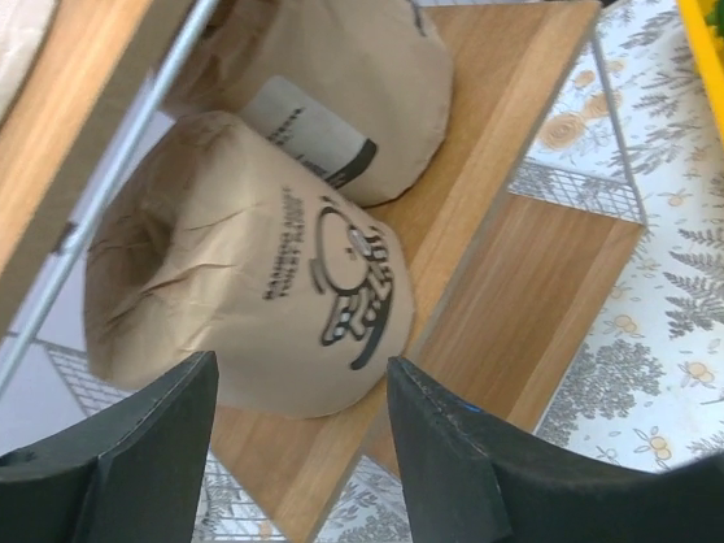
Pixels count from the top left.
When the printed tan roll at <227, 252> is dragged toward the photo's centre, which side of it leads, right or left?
right
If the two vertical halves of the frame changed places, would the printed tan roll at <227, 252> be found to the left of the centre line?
no
